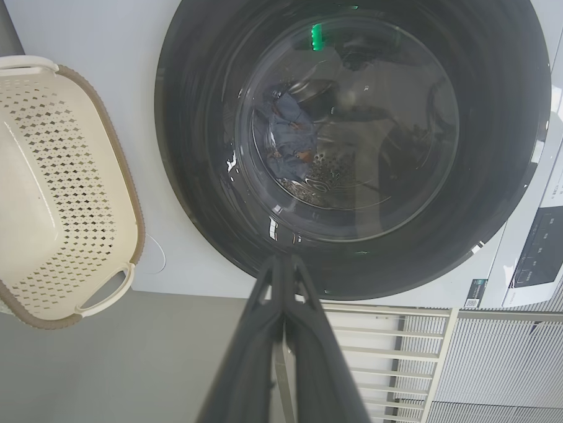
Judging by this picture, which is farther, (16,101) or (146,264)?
(146,264)

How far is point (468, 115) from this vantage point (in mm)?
346

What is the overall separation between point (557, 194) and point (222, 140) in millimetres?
448

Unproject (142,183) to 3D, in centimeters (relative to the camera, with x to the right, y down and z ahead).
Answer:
(-21.6, -4.3, 47.4)

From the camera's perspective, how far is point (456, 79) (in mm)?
336

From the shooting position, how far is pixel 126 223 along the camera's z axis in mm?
471

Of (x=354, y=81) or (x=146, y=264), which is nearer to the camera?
(x=354, y=81)

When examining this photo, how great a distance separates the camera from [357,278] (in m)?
0.439

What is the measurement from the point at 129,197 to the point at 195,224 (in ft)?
0.385

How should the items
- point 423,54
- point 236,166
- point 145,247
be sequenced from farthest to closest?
1. point 145,247
2. point 236,166
3. point 423,54

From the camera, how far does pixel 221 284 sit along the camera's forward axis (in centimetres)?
55.7

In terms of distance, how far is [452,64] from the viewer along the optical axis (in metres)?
0.328

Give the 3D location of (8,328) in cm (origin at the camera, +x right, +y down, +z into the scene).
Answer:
(-36.3, 15.6, 39.8)

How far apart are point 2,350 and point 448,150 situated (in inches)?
25.03

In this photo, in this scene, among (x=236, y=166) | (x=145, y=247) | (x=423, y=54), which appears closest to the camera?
(x=423, y=54)

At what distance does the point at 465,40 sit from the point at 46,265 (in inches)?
23.96

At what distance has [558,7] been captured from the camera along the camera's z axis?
10.93 inches

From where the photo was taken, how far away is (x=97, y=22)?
36.9cm

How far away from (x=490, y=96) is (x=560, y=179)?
17.1 centimetres

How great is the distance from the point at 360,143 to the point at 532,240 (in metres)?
0.286

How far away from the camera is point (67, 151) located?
426 millimetres

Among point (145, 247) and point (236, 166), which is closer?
point (236, 166)

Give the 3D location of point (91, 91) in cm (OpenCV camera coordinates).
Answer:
(-23.9, -15.1, 37.8)
